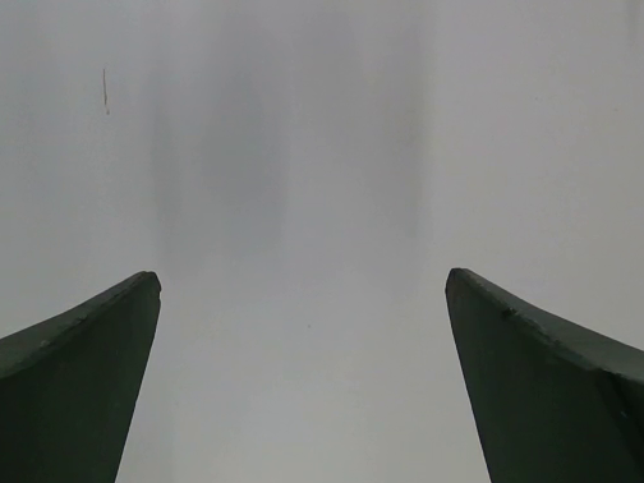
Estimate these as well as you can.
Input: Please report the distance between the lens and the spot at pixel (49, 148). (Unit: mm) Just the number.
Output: 278
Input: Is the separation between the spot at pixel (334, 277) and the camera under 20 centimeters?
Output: No.
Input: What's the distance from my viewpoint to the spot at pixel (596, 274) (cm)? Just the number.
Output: 29.8
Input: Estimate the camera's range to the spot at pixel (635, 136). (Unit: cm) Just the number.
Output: 28.4
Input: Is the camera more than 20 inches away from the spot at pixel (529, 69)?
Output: No.
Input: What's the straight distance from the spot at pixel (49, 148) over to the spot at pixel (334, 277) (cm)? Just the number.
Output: 18.0
